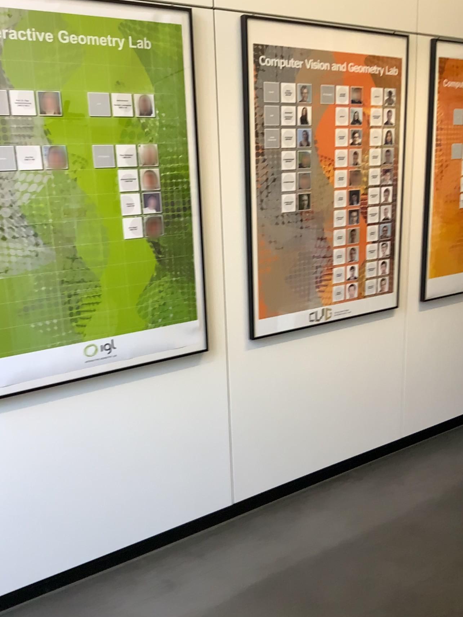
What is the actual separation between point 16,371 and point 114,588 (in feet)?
3.11

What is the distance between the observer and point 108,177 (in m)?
2.03

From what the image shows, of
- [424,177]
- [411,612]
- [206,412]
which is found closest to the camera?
[411,612]

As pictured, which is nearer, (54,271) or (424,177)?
(54,271)

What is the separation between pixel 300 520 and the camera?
2623 mm

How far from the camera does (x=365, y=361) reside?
9.83ft

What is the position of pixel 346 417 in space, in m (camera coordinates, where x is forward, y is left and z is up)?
(3.00, -0.60, -0.57)

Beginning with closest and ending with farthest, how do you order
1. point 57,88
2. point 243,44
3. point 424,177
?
point 57,88
point 243,44
point 424,177

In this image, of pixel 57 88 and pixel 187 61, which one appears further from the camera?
pixel 187 61

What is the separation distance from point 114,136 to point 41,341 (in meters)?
0.76

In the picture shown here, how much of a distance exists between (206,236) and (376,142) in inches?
39.7

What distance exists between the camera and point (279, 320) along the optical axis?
102 inches

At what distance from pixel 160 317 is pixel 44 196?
0.63 metres

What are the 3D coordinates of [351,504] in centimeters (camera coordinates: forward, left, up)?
(274, -57, -93)

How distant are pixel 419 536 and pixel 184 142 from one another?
192 cm

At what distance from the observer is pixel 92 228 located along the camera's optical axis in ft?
6.65

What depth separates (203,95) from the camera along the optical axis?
2.19m

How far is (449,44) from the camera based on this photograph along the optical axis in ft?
9.48

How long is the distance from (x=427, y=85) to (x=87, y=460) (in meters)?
2.37

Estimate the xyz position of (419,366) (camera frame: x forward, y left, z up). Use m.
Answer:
(3.25, -1.06, -0.32)

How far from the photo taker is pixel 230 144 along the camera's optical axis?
90.6 inches

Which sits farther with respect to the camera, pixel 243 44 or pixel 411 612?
pixel 243 44

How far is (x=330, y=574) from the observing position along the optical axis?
2278 mm
